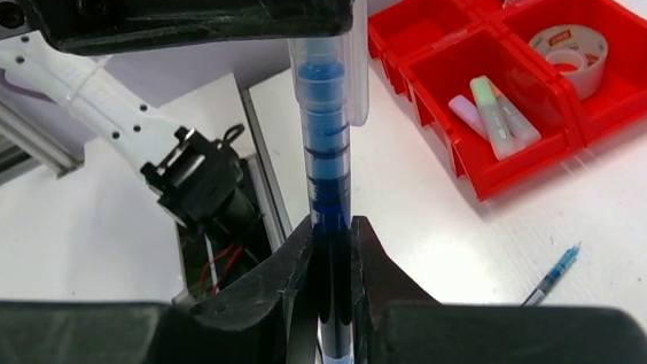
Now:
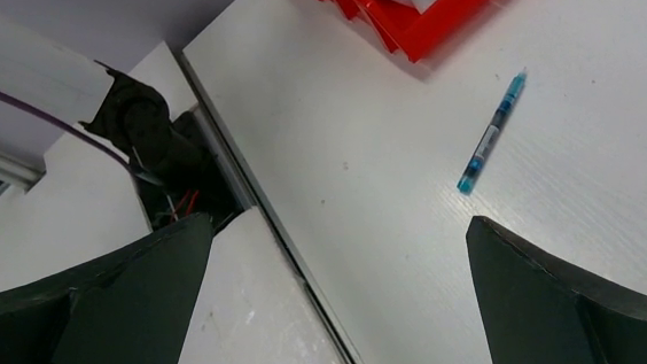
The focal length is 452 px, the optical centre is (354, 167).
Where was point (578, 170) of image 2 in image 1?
hidden
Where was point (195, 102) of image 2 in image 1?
[253, 151]
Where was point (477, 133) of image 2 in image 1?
[522, 292]
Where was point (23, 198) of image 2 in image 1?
[53, 182]
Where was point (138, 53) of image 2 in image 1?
[204, 77]
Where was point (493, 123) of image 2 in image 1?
[541, 287]
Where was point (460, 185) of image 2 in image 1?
hidden
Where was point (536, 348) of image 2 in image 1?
on the gripper
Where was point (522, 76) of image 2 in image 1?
[576, 249]
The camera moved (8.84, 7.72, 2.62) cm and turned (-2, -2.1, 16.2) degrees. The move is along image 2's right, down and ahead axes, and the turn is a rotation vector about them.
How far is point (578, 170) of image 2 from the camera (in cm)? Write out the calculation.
Match in image 1: hidden, so can't triangulate
Estimated depth ≈ 32.9 cm
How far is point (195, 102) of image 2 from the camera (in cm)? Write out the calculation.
Match in image 1: (253, 151)
Lens distortion: small
With the camera's turn undone = (253, 151) rotated by (2, 2.1, -16.2) degrees = (267, 162)
Parallax in x = 267 - 195 = 72 px
Pixels from centre = 267 - 354 = -87 px
Depth = (focal length × move right - pixels from centre × move ahead) / parallax = (452 × 8.84 - (-87) × 2.62) / 72 = (3995.68 - (-227.94)) / 72 = 4223.62 / 72 = 58.7 cm
